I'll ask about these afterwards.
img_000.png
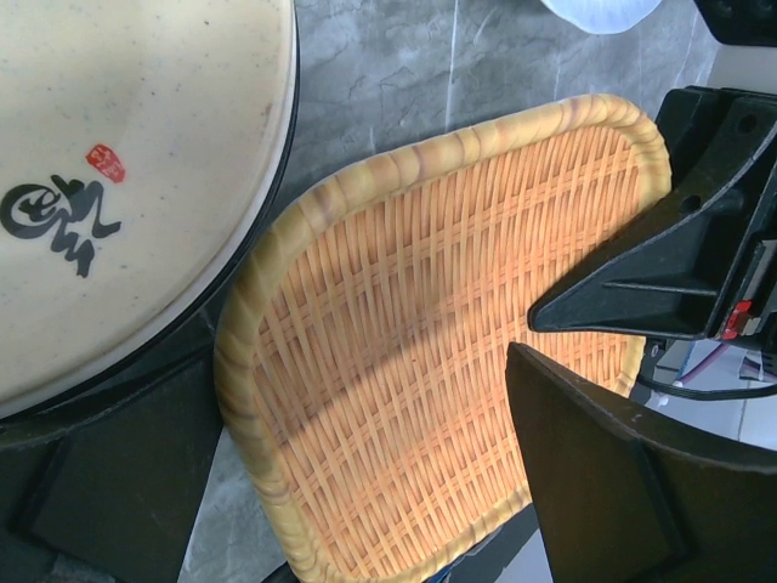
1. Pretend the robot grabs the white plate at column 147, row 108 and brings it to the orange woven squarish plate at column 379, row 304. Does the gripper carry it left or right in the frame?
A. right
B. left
A.
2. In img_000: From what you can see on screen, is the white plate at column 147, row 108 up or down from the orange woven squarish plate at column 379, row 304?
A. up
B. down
A.
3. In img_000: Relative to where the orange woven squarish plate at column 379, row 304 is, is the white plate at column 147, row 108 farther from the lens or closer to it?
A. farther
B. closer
B.
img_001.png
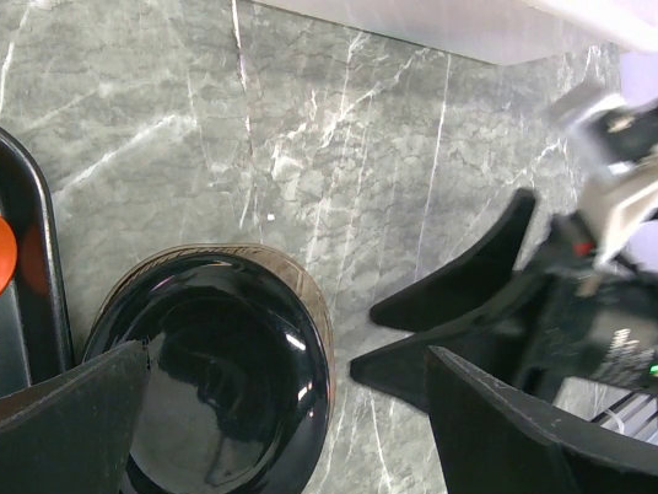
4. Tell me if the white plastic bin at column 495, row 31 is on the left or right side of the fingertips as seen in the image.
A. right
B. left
A.
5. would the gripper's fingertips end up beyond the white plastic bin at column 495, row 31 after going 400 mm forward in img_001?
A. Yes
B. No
A.
